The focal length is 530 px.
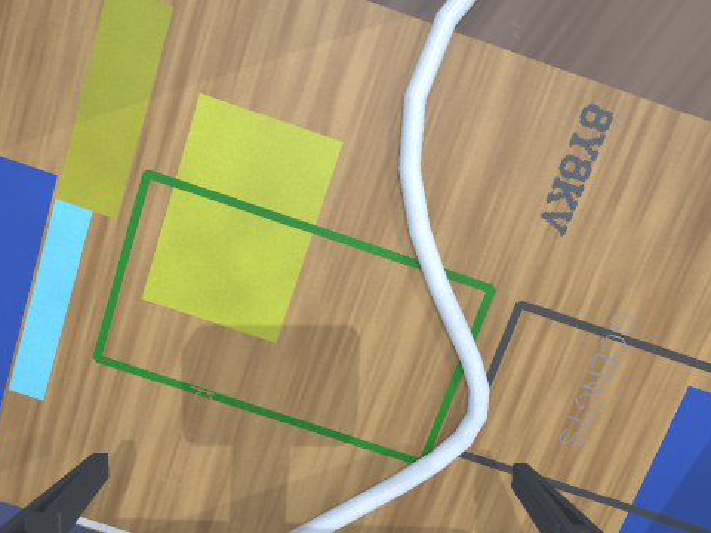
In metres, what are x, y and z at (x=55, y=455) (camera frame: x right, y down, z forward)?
(-0.099, 0.062, 0.168)

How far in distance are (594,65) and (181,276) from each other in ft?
0.446

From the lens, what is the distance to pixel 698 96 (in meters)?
0.158

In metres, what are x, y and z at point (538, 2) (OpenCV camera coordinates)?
(0.051, -0.074, 0.152)

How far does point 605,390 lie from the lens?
172 millimetres

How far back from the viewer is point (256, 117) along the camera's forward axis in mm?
153

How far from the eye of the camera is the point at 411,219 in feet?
0.509

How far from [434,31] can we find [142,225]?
0.332 ft

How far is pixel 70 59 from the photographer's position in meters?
0.148

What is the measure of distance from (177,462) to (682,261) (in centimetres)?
17.0

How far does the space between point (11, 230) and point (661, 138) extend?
19.6 centimetres

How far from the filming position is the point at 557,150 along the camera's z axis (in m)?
0.159

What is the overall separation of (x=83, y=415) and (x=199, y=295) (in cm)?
5.6

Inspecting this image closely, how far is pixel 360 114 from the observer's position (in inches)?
6.09

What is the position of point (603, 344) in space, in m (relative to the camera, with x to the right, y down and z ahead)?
(0.076, 0.024, 0.169)

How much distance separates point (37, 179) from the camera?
0.503ft

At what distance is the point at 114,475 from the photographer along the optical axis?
0.170 metres
